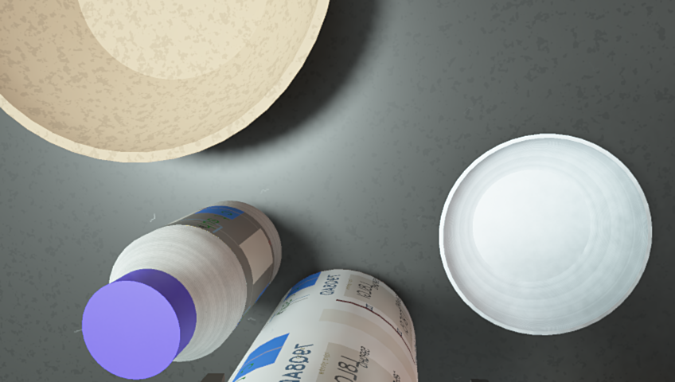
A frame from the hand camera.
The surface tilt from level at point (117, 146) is 68°.
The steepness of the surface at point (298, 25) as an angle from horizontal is 56°.
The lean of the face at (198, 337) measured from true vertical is 28°.
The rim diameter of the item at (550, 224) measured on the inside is 0.077 metres.
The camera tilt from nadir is 10°.
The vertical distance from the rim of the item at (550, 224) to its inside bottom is 0.021 metres.
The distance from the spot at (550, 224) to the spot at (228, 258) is 0.136 metres.
